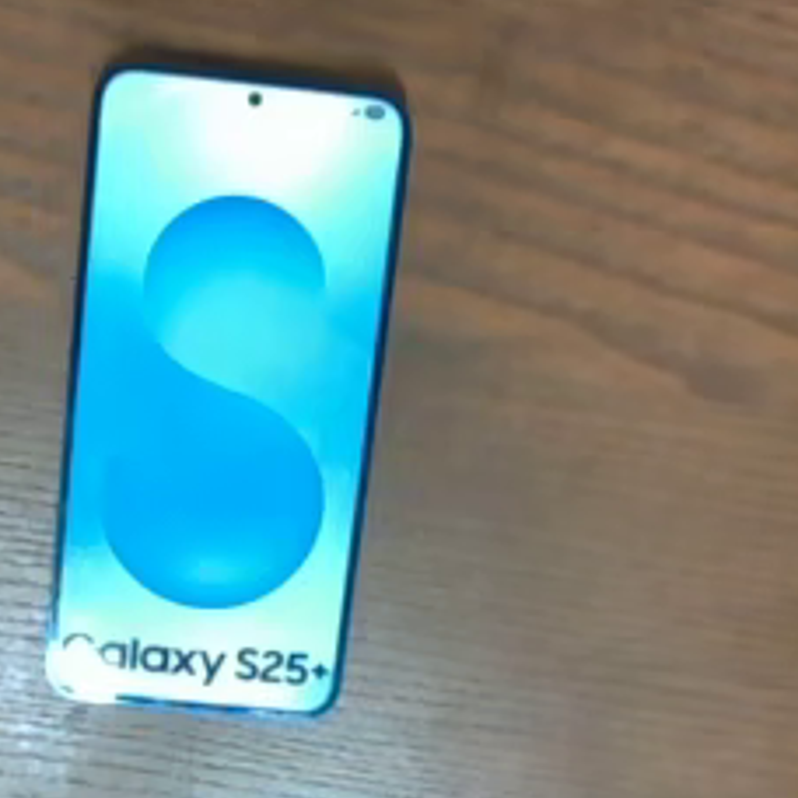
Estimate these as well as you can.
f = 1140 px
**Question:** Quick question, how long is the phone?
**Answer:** Approximately 15.9 centimeters

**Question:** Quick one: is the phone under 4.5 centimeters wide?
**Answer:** No

